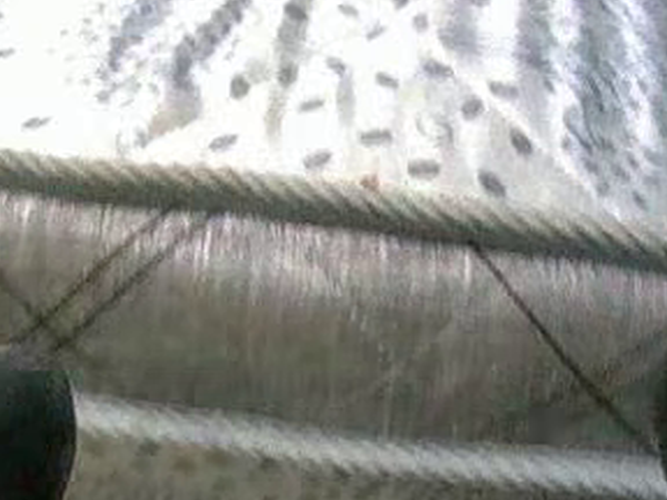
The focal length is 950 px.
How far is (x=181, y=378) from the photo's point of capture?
0.262 m

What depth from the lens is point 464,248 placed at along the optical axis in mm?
244

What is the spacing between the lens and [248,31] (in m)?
0.287

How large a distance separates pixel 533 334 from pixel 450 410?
33 mm

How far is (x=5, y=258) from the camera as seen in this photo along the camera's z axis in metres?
0.254

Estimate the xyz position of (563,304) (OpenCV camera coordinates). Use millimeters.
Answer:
(58, 14, 240)

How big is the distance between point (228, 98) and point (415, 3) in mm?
67

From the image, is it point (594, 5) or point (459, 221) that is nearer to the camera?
point (459, 221)

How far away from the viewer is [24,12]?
29.3cm

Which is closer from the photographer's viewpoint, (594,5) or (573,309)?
(573,309)

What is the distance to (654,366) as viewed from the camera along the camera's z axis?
0.790ft

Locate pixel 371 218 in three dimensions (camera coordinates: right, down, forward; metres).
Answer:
(0.010, -0.008, 0.247)

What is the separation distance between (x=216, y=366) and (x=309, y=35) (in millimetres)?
103

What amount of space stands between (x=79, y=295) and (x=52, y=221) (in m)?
0.021

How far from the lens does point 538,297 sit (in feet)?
0.789

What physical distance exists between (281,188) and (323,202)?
12mm

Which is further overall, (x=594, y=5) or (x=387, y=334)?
(x=594, y=5)

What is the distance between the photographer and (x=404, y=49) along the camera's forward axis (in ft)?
0.925

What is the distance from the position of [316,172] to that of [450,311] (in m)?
0.052

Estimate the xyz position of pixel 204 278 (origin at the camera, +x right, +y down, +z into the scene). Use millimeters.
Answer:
(-34, 8, 248)

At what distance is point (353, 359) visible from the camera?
0.819 ft
